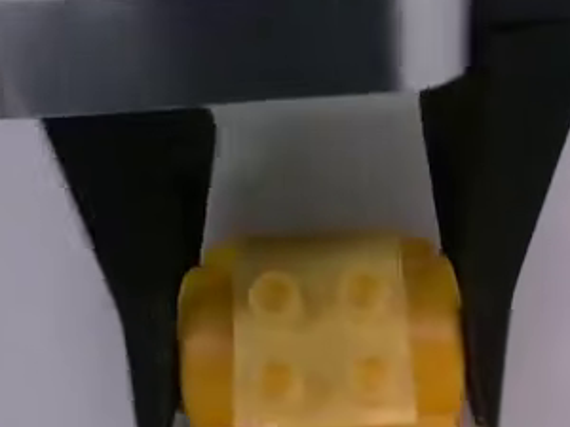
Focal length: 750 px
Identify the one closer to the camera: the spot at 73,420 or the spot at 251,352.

The spot at 251,352

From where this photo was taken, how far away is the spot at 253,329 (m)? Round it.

0.13 m

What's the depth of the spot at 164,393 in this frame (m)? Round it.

0.14 m

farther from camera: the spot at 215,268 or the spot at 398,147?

The spot at 398,147

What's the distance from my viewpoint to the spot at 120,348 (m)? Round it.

0.18 m

